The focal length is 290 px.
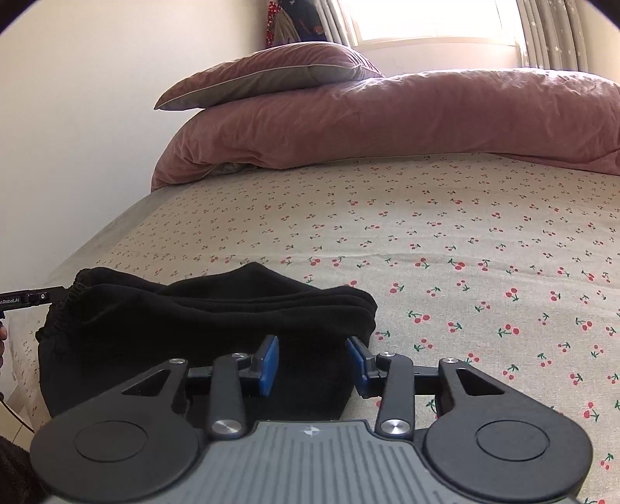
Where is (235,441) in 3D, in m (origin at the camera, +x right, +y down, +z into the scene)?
(-0.017, 0.036, 0.052)

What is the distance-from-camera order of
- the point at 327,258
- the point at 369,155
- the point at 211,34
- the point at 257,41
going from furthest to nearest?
1. the point at 257,41
2. the point at 211,34
3. the point at 369,155
4. the point at 327,258

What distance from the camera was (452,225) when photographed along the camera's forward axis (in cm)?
33.4

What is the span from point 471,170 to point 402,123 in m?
0.161

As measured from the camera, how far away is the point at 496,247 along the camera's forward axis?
281 millimetres

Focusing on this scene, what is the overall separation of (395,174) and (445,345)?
374 mm

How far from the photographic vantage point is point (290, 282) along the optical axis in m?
0.292

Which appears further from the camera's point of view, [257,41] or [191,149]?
[257,41]

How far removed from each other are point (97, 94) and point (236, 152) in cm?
116.3

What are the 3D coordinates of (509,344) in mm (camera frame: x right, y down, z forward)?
(159, 58, 190)

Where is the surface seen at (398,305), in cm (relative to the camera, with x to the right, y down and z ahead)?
(7.8, 3.0, 25.7)

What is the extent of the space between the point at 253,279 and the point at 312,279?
6.5cm

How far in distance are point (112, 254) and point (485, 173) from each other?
2.644 feet

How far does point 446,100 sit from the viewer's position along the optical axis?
0.442 metres

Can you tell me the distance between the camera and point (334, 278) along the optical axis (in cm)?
31.1

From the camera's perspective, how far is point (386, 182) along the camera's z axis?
474mm

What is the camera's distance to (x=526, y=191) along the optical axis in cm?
36.1

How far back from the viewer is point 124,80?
1.074 metres

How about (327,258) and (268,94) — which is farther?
(268,94)

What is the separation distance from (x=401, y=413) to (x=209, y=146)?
79.1cm

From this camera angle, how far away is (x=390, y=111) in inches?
19.20

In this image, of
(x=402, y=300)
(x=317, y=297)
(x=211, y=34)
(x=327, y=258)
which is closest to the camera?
(x=317, y=297)

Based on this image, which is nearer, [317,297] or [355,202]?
[317,297]
